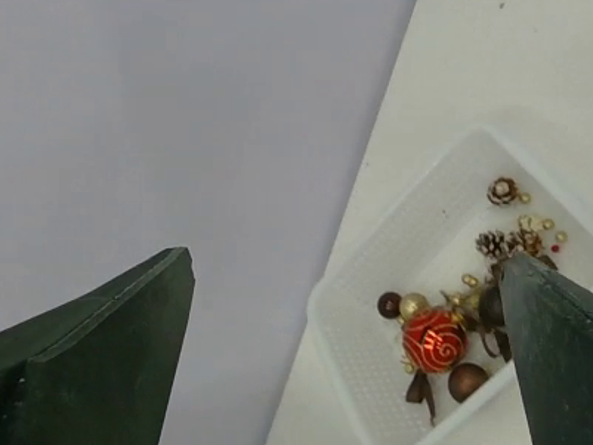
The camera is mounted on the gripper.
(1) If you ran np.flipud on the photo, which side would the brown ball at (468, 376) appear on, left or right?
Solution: right
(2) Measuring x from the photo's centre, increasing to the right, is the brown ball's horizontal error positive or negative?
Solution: positive
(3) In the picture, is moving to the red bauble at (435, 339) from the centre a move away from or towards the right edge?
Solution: towards
